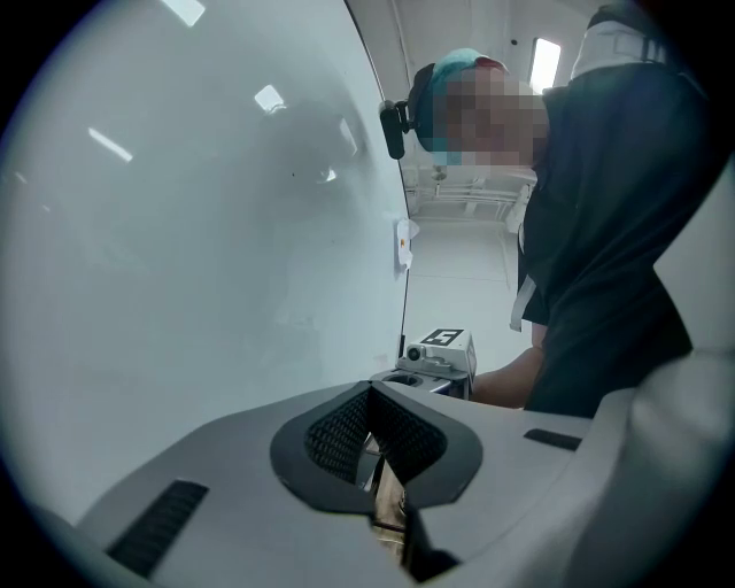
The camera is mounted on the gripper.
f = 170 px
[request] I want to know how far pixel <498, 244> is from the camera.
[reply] I'd estimate 211.7 centimetres.
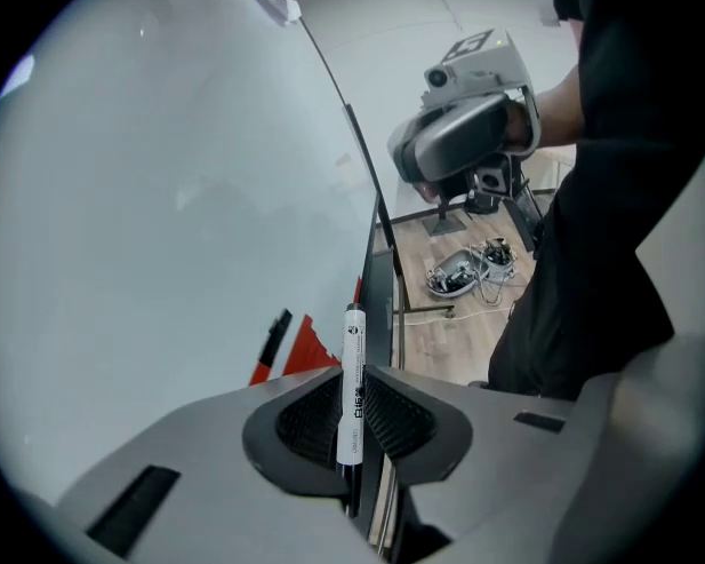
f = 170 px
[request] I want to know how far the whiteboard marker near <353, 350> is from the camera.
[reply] I'd estimate 11.9 centimetres.
